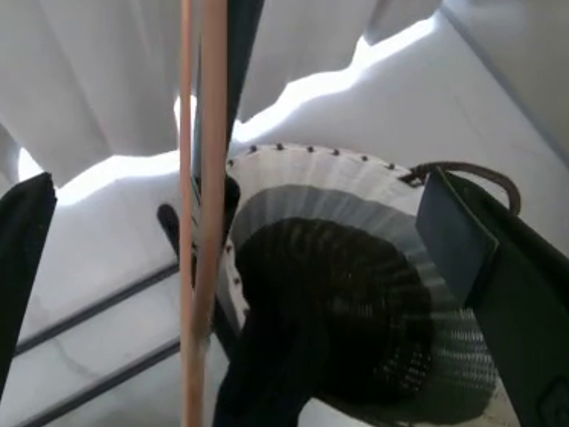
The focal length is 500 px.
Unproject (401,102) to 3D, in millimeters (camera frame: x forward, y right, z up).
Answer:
(1220, 269, 262)

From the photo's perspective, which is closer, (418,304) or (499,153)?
(418,304)

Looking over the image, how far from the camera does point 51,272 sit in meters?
0.970

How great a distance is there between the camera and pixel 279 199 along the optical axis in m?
0.833

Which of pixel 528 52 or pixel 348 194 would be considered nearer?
pixel 348 194

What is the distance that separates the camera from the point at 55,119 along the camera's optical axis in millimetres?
769

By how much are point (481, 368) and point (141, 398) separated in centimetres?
60.7

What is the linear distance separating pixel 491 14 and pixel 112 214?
3.244ft

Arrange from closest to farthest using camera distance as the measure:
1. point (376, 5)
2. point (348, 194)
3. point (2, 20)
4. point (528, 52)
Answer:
1. point (2, 20)
2. point (348, 194)
3. point (376, 5)
4. point (528, 52)

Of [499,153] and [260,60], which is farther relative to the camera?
[499,153]

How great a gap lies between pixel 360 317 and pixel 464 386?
21.4 cm

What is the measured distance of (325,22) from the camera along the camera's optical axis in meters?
0.928

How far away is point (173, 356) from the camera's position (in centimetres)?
97.9

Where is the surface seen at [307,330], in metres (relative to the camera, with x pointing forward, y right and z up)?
(0.566, 0.022, -0.129)

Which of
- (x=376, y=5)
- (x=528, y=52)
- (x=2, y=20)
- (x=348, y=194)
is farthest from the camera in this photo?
(x=528, y=52)

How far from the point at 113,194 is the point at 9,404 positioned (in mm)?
467

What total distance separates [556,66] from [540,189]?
27.4 cm

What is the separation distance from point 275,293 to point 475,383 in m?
0.394

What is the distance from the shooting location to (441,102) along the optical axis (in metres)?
1.239

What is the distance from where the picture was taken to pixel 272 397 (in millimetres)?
506

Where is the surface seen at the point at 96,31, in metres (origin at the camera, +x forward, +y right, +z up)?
(0.619, -0.249, 0.243)

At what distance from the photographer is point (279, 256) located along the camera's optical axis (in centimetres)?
95.1

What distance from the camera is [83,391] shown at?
36.68 inches
